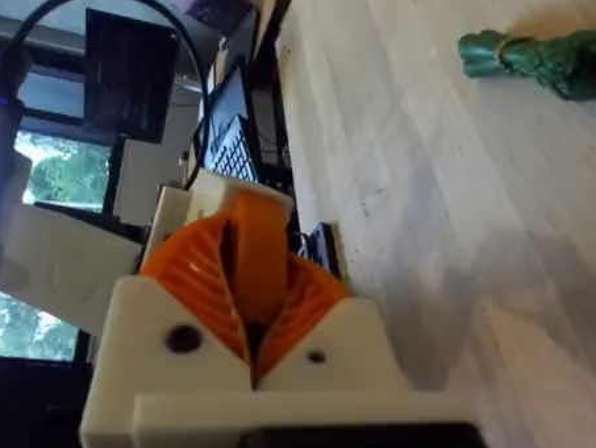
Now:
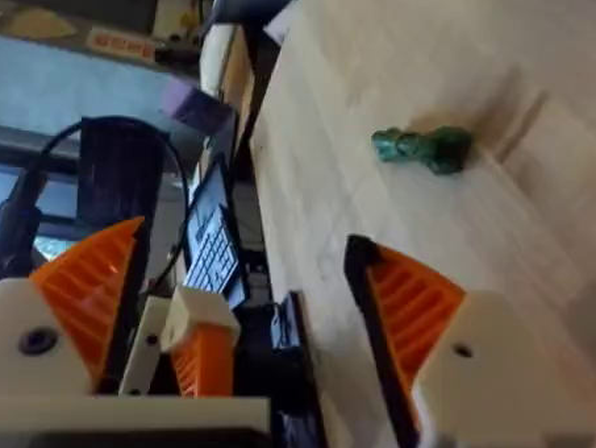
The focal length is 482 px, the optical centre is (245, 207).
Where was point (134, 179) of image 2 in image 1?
[145, 81]
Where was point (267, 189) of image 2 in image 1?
[296, 100]
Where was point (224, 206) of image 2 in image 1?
[243, 117]
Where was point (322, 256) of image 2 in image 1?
[366, 186]
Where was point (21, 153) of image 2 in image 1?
[26, 47]
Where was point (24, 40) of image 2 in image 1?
out of view
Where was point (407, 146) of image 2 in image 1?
[519, 58]
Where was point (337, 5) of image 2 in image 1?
out of view
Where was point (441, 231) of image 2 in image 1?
[556, 178]
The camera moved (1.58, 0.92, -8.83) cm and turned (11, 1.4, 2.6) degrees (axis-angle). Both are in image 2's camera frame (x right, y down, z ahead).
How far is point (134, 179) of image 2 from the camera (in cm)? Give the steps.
Same point in image 1: (145, 81)
Lens distortion: small
Corrected for the turn = (145, 81) rotated by (-11, -1.4, -2.6) degrees = (132, 181)
Parallax in x = 132 - 134 = -2 px, too small to triangulate
Depth ≈ 203.7 cm
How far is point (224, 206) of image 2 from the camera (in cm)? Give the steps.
Same point in image 1: (243, 117)
Lens distortion: small
Corrected for the turn = (243, 117) rotated by (-11, -1.4, -2.6) degrees = (229, 211)
Parallax in x = 229 - 224 = 5 px, too small to triangulate
Depth ≈ 84.5 cm
